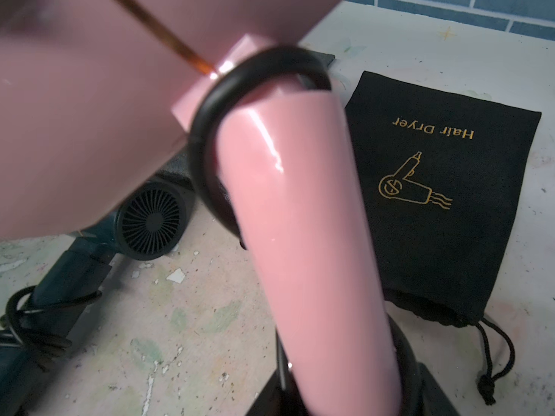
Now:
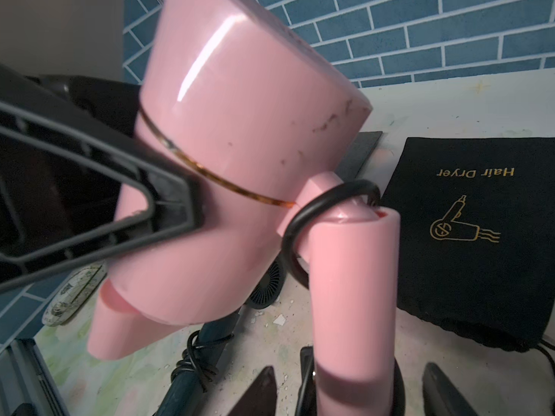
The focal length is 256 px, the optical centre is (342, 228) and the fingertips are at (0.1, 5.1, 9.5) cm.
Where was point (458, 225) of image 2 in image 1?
[409, 185]
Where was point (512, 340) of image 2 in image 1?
[451, 315]
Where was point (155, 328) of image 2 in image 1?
out of view
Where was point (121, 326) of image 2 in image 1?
out of view
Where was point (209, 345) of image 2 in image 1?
[52, 309]
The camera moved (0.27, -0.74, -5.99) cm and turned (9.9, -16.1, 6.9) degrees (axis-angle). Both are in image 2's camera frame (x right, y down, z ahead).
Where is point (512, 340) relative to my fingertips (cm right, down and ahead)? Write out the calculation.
Same point in image 1: (451, 315)
Lens distortion: small
With the camera's turn undone = (451, 315) rotated by (-9.9, 16.1, -6.9) degrees = (583, 369)
Shift in x = 583 - 512 = 71 px
Pixels from centre = 583 - 342 = 241 px
Depth = (focal length * move right - pixels from centre * move ahead) / shift = (256 * 0.27 - 241 * (-5.99)) / 71 = (69.12 - (-1443.59)) / 71 = 1512.71 / 71 = 21.3 cm
Right of the camera ~ 14.1 cm
Down from the camera ~ 8.7 cm
From the fingertips = (right, down, depth) - fingertips = (14.1, 8.7, 21.3) - (0.1, 5.1, 9.5) = (14.0, 3.6, 11.8) cm
Between the fingers? no
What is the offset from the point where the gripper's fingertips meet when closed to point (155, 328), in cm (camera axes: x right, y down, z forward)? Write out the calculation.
Same point in image 1: out of view, so can't triangulate
Depth by eye ~ 11.4 cm
Right of the camera ~ -8.4 cm
Down from the camera ~ 4.1 cm
From the fingertips = (right, down, depth) - fingertips = (-8.4, 4.1, 11.4) - (0.1, 5.1, 9.5) = (-8.5, -1.0, 1.9) cm
Between the fingers? no
